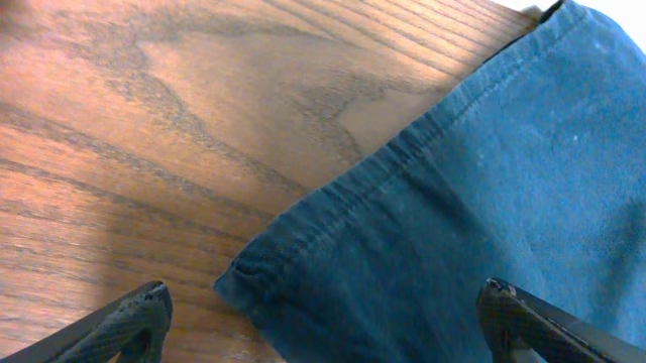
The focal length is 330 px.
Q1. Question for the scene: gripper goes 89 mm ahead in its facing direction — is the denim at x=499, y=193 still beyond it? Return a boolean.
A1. False

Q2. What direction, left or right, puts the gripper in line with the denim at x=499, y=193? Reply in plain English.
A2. The side of the gripper that the denim at x=499, y=193 is on is the right.

